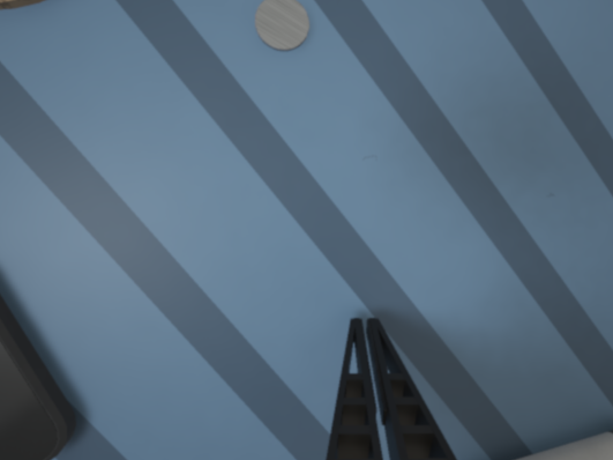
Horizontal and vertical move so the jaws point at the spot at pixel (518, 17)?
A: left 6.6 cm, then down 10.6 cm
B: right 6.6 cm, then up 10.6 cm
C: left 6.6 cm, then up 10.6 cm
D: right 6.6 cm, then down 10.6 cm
B: right 6.6 cm, then up 10.6 cm
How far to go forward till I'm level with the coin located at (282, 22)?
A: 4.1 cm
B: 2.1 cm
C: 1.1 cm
A: 4.1 cm
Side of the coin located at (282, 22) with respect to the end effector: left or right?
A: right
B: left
B: left
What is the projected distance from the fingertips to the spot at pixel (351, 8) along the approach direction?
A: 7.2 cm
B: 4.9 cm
B: 4.9 cm
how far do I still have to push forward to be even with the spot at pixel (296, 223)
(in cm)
1.6 cm
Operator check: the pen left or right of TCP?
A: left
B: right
B: right
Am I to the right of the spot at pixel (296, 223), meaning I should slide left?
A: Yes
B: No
A: Yes
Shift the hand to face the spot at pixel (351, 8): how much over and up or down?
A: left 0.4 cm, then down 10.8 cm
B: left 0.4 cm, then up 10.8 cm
B: left 0.4 cm, then up 10.8 cm
